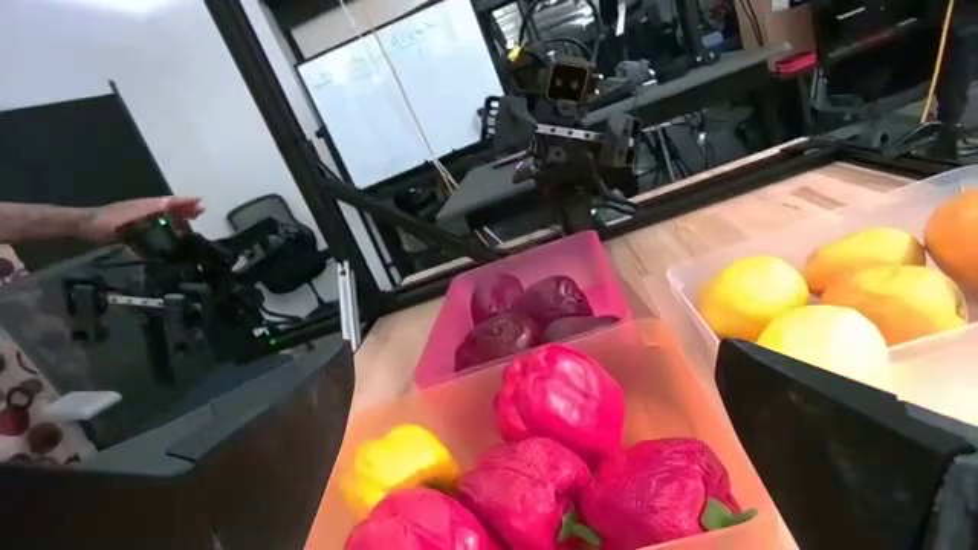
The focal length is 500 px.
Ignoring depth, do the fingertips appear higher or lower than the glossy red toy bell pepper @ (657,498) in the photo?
Higher.
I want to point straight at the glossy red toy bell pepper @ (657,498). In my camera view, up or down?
Down.
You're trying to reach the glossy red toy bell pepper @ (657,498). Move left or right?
Right.
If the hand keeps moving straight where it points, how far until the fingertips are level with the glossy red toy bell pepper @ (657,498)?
8.2 cm.
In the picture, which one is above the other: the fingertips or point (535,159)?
Point (535,159).
